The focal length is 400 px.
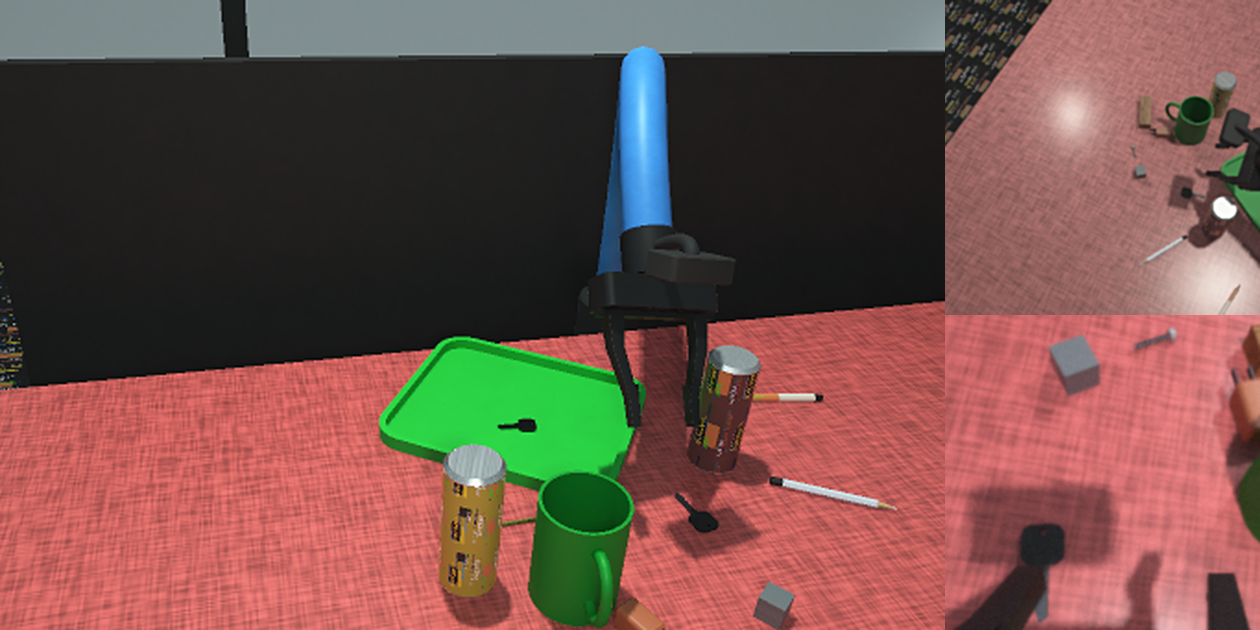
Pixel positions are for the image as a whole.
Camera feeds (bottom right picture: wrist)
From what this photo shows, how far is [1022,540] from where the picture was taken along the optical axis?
25.2 centimetres

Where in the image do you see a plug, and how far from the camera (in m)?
[1254, 408], 0.257 m

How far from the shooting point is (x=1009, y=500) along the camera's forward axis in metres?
0.264

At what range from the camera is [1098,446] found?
0.905 ft

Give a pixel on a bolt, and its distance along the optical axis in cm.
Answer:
[1168, 336], 29.9 cm

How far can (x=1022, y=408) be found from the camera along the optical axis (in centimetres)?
28.6

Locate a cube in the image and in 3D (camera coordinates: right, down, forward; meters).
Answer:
(1076, 365), at (-0.013, -0.067, 0.269)

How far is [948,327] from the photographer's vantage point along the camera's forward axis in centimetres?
30.7

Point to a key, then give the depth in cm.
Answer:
[1042,554], 24.8 cm
